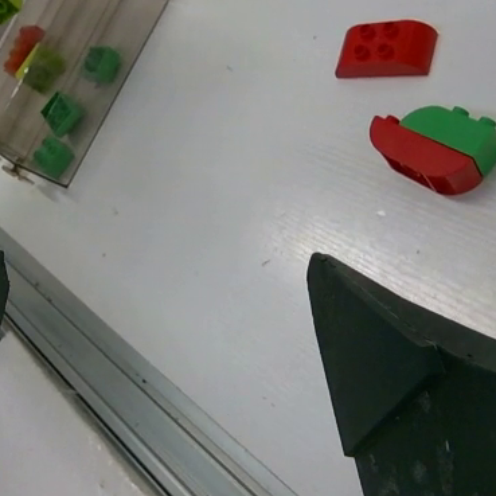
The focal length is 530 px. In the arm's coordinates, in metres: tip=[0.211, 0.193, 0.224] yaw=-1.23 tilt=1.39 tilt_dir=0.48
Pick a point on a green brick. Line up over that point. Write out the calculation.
Green brick: at (476, 137)
Where the gripper would land: (393, 367)
Error right in the image ≈ 0.074 m
Error up in the image ≈ 0.105 m
Image right, in the arm's axes = (cos(yaw), sin(yaw)) = (cos(-1.23), sin(-1.23)) = (0.334, -0.942)
Image up, in the arm's axes = (-sin(yaw), cos(yaw)) = (0.942, 0.334)
Move = error right × image right + error up × image up = 0.074 × (0.334, -0.942) + 0.105 × (0.942, 0.334) = (0.124, -0.035) m
Goal = tip + move = (0.211, 0.193) + (0.124, -0.035) = (0.335, 0.158) m
Length of the move = √(0.124² + (-0.035)²) = 0.129 m
Already lined up (within 0.02 m)? 0.129 ≥ 0.02, so no
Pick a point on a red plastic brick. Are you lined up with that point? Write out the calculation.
Red plastic brick: at (395, 47)
Where the gripper would land: (393, 367)
Error right in the image ≈ 0.045 m
Error up in the image ≈ 0.191 m
Image right, in the arm's axes = (cos(yaw), sin(yaw)) = (cos(-1.23), sin(-1.23)) = (0.334, -0.942)
Image up, in the arm's axes = (-sin(yaw), cos(yaw)) = (0.942, 0.334)
Move = error right × image right + error up × image up = 0.045 × (0.334, -0.942) + 0.191 × (0.942, 0.334) = (0.195, 0.021) m
Goal = tip + move = (0.211, 0.193) + (0.195, 0.021) = (0.406, 0.214) m
Length of the move = √(0.195² + 0.021²) = 0.196 m
Lined up (within 0.02 m)? 0.196 ≥ 0.02, so no
